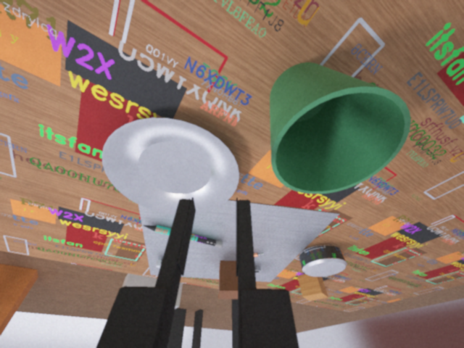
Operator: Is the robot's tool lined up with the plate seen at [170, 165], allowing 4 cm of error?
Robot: no
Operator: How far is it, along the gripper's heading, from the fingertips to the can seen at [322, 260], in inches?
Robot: Approx. 4.0 in.
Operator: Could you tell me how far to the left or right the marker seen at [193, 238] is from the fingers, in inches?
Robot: Something like 2.4 in to the left.
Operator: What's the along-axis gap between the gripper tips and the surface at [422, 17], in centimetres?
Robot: Roughly 12.0 cm ahead of the tips.
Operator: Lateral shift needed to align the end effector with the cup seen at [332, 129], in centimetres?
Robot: Probably 9.7 cm to the right.
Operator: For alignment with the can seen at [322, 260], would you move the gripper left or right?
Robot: Hmm, right.
